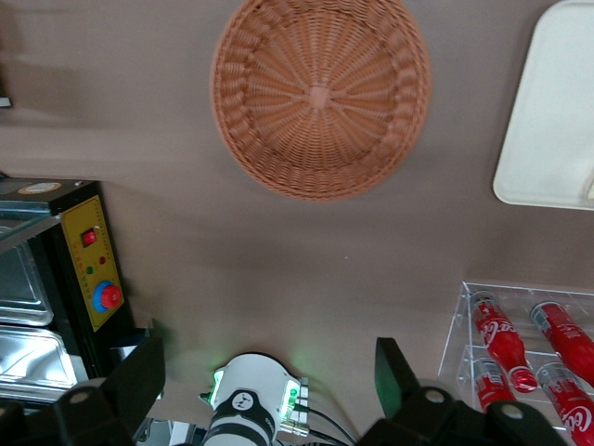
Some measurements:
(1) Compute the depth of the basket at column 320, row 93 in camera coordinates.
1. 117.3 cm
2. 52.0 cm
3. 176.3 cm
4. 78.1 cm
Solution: 2
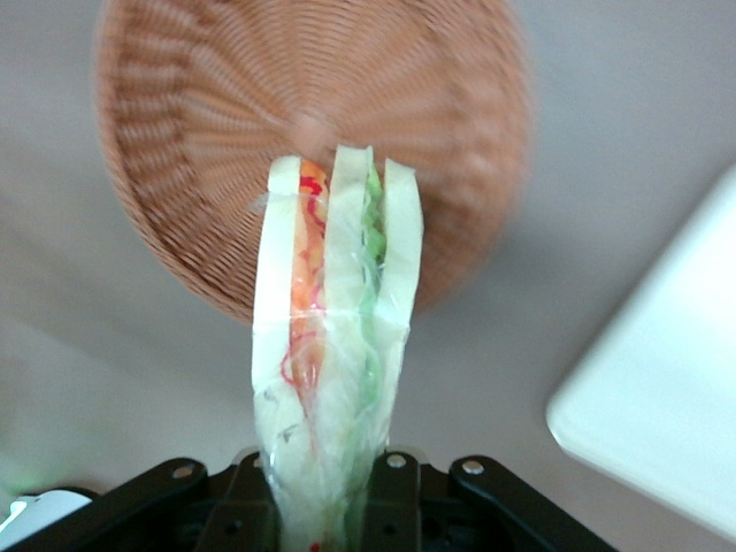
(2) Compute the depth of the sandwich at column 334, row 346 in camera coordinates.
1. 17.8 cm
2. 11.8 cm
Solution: 2
